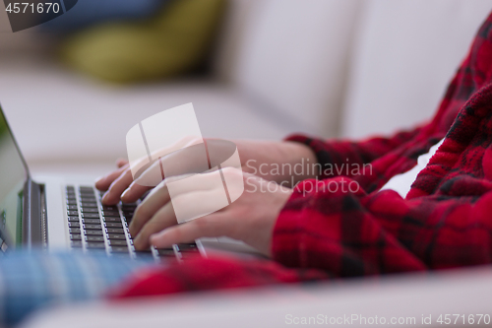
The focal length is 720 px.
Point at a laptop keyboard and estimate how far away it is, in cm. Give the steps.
Position in the image: (109, 227)
Endpoints: (67, 208), (200, 254)
Size in pixels = √((200 − 67)² + (254 − 208)²) = 141 px
Physical size ≈ 15.0 cm
Depth = focal length × physical size ÷ size in pixels = 720 × 15.0 ÷ 141 = 76.6 cm
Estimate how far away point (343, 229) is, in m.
0.628
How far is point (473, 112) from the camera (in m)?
0.776
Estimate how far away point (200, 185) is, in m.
0.702
